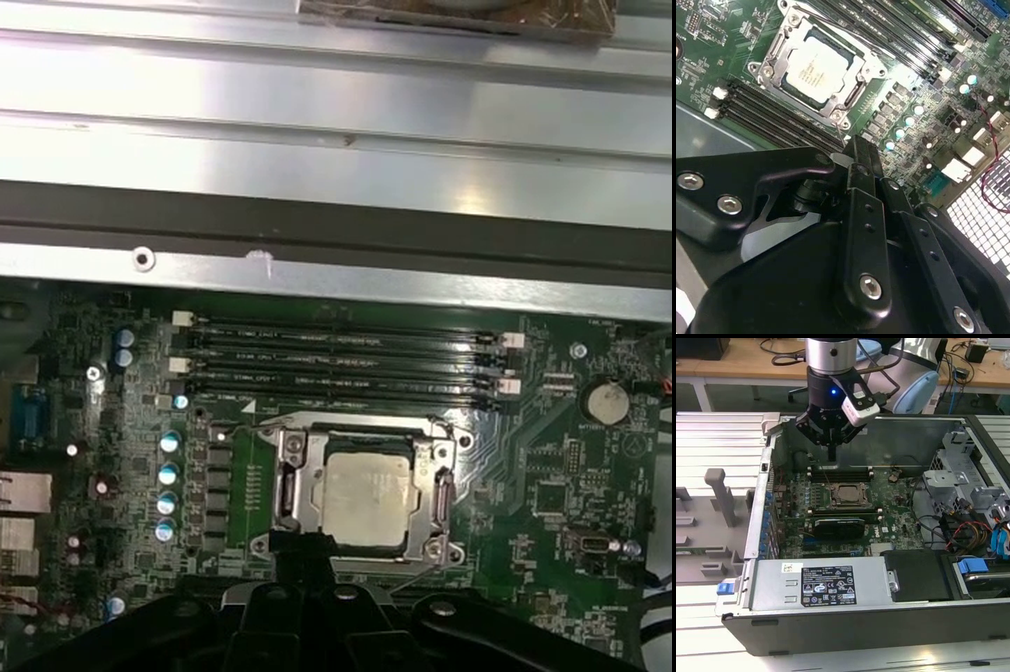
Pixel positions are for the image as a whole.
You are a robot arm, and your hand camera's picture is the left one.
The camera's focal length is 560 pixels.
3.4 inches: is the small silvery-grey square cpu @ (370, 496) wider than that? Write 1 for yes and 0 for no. 0
